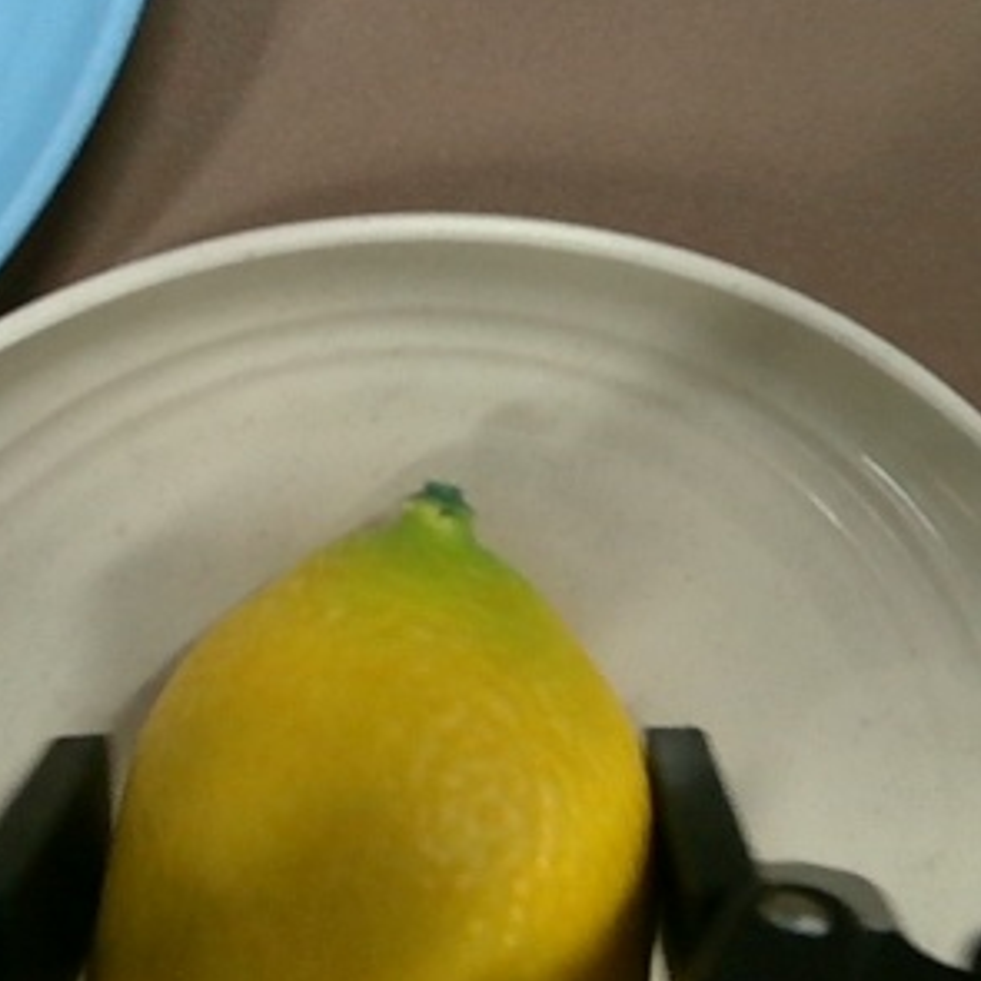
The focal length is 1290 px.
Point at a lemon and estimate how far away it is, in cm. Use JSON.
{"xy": [377, 892], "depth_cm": 11.6}
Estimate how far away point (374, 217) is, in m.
0.157
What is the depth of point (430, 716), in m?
0.125
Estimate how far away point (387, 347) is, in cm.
15.3
